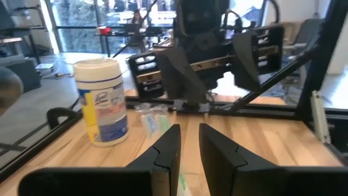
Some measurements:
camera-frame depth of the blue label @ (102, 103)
41.3 cm
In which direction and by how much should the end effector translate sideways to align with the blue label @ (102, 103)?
left: 18.2 cm
